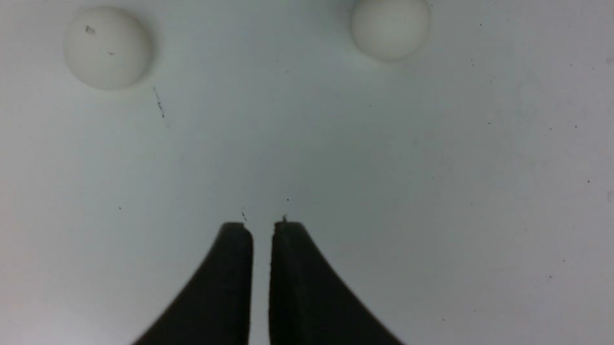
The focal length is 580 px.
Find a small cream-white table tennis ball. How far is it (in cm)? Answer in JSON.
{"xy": [392, 11], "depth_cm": 28.8}
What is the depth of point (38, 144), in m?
0.285
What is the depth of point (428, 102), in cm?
32.0
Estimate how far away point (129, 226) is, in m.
0.280
